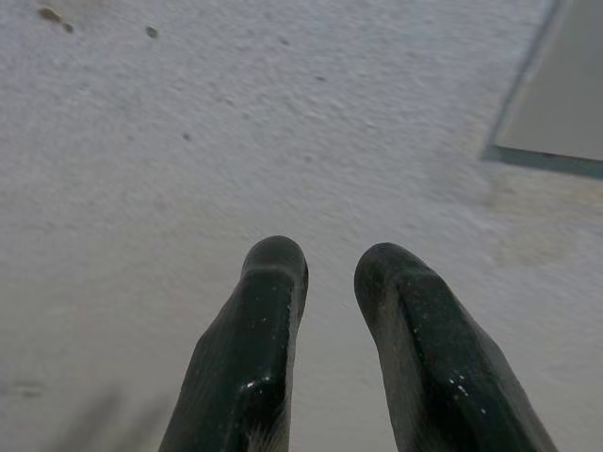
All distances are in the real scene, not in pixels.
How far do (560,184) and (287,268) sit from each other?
165mm

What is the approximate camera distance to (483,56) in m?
0.15

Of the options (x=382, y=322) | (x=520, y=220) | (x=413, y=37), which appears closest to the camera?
(x=382, y=322)

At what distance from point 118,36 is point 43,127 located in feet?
0.18

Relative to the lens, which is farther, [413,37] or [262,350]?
[413,37]

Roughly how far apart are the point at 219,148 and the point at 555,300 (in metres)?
0.21

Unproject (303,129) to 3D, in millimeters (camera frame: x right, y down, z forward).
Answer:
(0, -42, 169)

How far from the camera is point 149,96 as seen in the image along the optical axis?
0.522ft

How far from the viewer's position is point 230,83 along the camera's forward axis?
15.7 centimetres

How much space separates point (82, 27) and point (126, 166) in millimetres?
58

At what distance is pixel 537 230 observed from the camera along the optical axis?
7.82 inches

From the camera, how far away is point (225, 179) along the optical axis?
18.2 centimetres

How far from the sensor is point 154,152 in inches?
6.81

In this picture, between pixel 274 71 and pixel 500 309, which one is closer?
pixel 274 71

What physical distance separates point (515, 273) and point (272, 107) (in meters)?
0.16

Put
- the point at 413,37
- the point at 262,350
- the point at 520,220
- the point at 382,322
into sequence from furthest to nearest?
the point at 520,220 → the point at 413,37 → the point at 382,322 → the point at 262,350

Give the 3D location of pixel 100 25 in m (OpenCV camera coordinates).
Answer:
(-0.077, -0.075, 0.143)

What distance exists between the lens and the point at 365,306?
99 mm

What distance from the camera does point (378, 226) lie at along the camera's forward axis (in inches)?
7.81

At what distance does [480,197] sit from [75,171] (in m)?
0.20

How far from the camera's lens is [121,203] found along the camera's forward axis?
188mm

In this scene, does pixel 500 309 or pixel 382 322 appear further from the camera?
pixel 500 309

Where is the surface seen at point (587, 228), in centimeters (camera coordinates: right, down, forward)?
(14.5, 0.2, 19.5)
